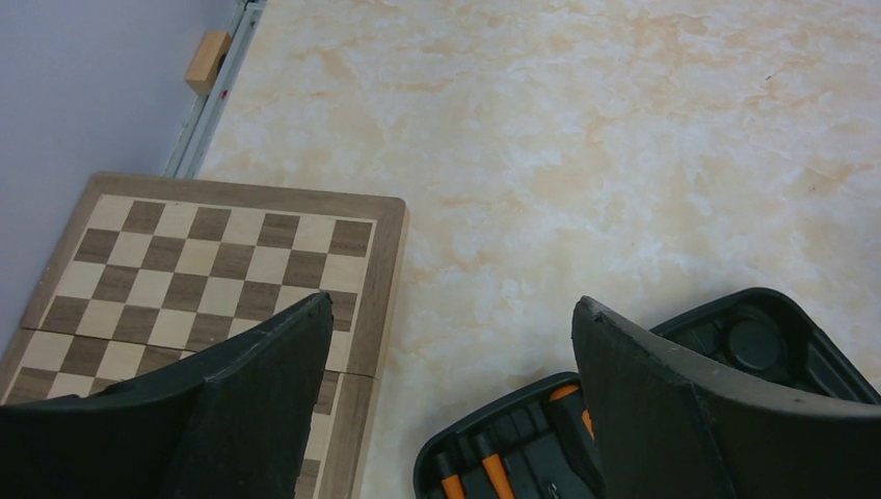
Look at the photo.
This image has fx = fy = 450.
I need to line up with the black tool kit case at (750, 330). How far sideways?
right: 8.5 in
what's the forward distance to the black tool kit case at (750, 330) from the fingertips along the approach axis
3.2 in
